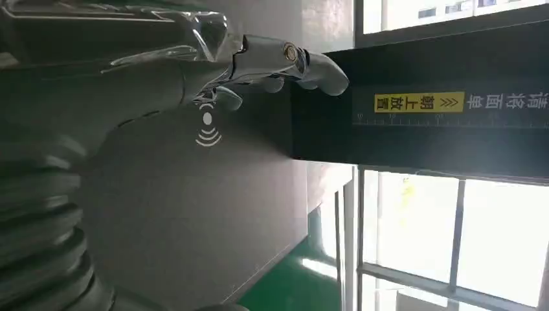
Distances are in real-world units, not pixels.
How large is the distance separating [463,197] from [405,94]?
1792mm

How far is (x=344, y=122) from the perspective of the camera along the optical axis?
1.059ft

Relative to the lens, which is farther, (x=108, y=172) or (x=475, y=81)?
(x=475, y=81)

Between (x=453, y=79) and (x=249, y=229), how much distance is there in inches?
10.12

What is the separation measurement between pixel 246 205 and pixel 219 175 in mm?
60

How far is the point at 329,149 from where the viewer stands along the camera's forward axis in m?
0.342

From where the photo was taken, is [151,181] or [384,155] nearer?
[151,181]

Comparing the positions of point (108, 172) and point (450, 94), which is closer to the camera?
point (108, 172)

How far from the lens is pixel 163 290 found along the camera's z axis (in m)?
0.213

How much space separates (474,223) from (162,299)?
2.018 m

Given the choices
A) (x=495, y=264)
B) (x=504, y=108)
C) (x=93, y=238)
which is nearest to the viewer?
(x=93, y=238)

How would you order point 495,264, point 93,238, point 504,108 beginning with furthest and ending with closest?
point 495,264
point 504,108
point 93,238

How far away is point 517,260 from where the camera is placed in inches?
63.44

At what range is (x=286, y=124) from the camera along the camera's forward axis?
36.6 cm

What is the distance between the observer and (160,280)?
0.689 feet

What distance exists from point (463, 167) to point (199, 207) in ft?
0.823

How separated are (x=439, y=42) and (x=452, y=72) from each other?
3.1 centimetres

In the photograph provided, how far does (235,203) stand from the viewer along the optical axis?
0.290 m

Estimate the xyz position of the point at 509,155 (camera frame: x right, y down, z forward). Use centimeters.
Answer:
(20.4, -0.2, 24.3)

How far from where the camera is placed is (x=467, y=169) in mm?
263

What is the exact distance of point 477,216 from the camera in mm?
1697

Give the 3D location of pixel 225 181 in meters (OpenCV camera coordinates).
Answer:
(-0.052, 0.024, 0.271)

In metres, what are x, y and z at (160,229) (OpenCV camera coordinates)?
(-0.089, 0.054, 0.208)
